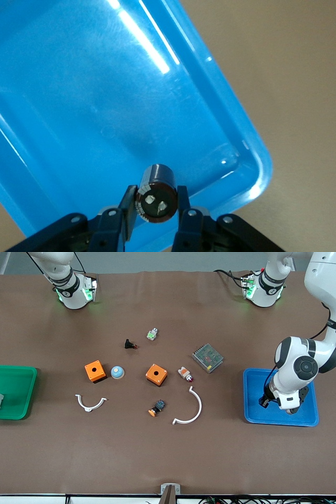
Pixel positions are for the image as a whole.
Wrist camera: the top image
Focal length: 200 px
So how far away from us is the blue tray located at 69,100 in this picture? Approximately 227 millimeters
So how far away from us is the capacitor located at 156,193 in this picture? Approximately 139 millimeters
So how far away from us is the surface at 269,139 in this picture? Approximately 226 millimeters
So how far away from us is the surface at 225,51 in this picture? Approximately 215 millimeters
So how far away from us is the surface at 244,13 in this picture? Approximately 209 millimeters
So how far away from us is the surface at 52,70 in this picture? Approximately 222 millimeters
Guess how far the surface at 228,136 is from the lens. Approximately 222 millimeters
